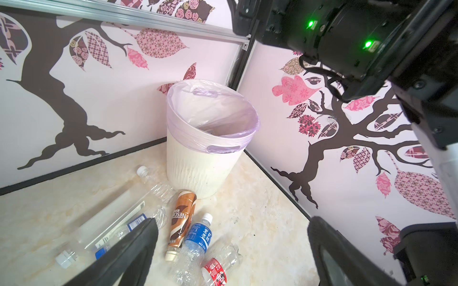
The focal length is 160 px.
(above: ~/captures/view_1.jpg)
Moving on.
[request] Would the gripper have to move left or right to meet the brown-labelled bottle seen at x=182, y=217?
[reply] left
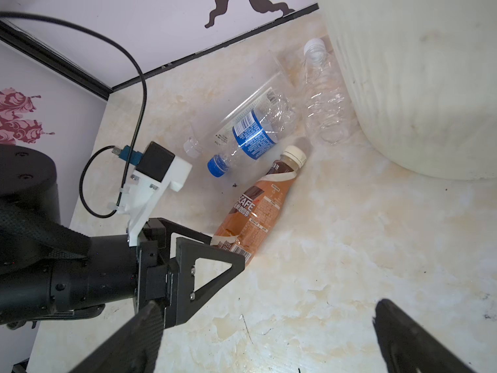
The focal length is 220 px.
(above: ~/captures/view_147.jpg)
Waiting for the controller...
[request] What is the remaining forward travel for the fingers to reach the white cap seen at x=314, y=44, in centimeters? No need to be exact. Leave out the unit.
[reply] 32
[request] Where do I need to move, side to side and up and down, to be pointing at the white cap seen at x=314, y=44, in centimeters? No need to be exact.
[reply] 7 to the right; 12 up
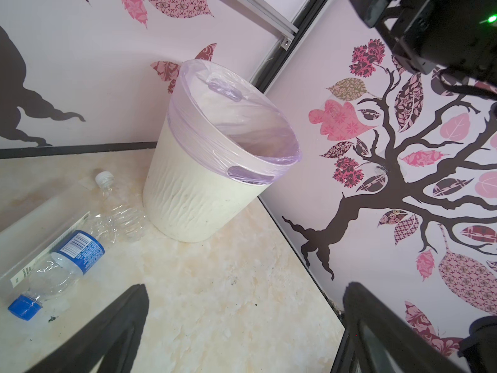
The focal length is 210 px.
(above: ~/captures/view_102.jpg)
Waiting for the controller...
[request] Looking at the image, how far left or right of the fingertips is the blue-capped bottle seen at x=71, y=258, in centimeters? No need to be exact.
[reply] 26 to the left
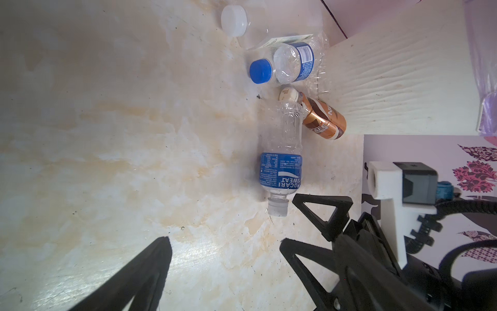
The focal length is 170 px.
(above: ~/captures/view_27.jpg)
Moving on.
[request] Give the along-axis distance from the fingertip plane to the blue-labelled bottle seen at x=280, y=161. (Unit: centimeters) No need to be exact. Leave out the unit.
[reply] 15
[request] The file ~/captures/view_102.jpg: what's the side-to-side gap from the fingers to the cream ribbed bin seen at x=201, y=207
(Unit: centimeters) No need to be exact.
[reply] 8 to the left
